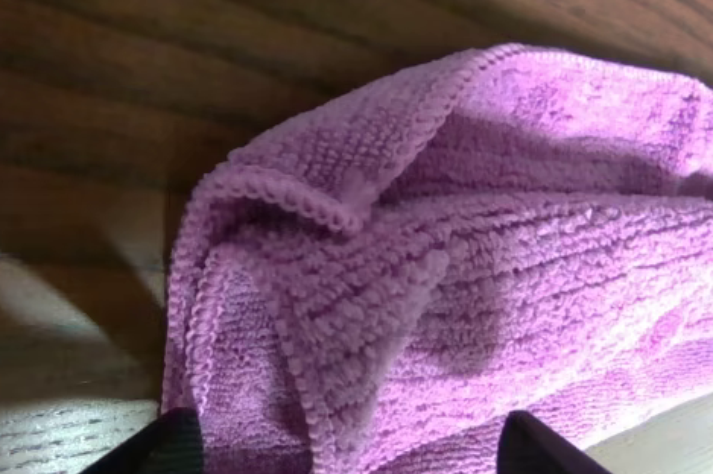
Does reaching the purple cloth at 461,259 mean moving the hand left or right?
Right, I think.
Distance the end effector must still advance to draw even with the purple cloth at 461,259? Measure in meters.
0.011 m from the fingertips.
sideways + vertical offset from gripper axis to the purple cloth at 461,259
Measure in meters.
It's 0.022 m right and 0.032 m up.
